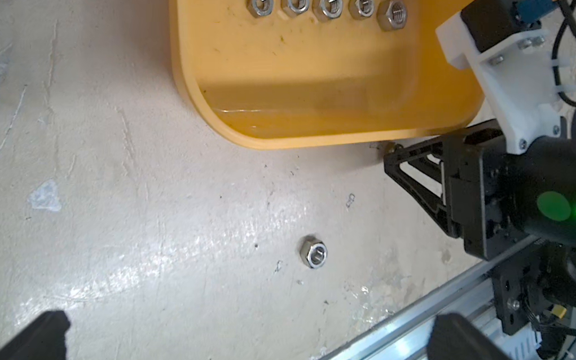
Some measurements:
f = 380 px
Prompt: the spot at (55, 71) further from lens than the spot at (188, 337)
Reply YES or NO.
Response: NO

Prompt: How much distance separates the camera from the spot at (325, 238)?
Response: It's 318mm away.

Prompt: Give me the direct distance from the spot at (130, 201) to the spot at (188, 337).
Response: Roughly 98mm in a straight line.

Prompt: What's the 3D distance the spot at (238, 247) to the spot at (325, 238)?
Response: It comes to 76mm.

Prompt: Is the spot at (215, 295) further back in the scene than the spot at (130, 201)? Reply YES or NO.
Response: YES

